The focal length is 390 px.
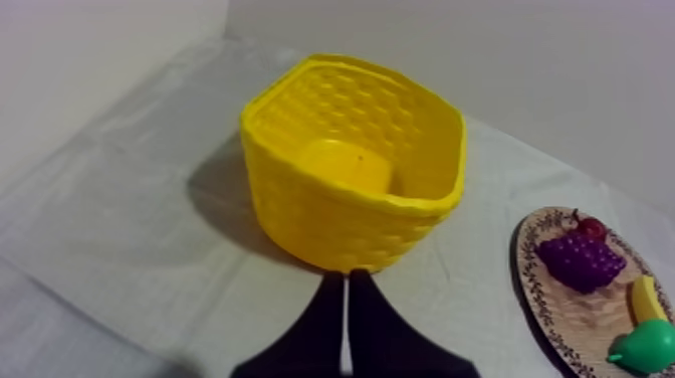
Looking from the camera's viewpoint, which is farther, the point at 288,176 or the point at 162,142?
the point at 162,142

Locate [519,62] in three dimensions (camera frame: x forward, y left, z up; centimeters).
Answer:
(61.6, -32.8, 23.3)

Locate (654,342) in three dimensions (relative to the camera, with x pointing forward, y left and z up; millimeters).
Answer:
(297, -349, -165)

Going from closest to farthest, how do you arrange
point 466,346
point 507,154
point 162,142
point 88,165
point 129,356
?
point 129,356
point 466,346
point 88,165
point 162,142
point 507,154

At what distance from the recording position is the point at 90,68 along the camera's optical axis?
405mm

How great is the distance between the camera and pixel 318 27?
0.672 m

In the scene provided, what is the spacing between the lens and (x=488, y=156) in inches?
23.55

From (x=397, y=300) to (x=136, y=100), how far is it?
41.9 centimetres

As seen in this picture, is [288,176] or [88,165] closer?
[288,176]

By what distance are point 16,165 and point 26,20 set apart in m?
0.157

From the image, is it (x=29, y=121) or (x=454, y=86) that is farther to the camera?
(x=454, y=86)

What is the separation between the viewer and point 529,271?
15.64 inches

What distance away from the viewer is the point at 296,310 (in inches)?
11.94

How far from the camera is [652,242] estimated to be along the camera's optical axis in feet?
1.775

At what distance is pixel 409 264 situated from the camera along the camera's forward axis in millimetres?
381

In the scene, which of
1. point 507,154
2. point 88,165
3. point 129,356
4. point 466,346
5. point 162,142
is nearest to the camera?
point 129,356

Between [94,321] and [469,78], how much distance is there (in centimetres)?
67.2

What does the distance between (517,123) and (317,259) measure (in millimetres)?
544

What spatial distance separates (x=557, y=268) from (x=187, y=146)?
1.521 feet

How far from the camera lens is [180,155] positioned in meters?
0.411

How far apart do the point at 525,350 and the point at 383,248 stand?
0.185 meters

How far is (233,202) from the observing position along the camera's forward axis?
1.237ft

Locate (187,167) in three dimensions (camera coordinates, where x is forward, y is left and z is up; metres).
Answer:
(0.399, 0.162, 0.027)
